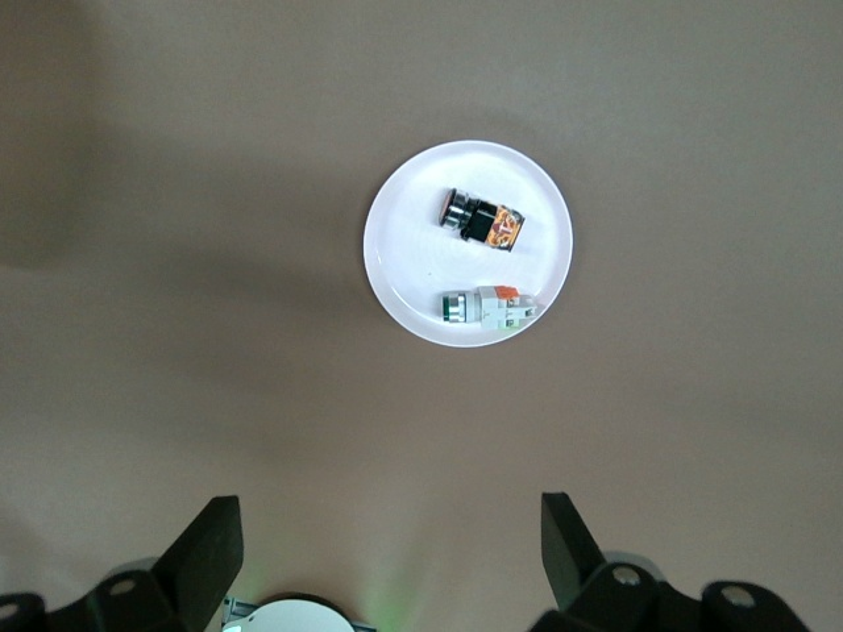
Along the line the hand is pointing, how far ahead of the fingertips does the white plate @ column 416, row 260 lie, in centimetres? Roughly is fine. That'd be 31 cm.
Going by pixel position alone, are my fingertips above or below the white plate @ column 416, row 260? In the frame, the fingertips are below the white plate @ column 416, row 260.
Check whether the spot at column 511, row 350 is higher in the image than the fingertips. Yes.
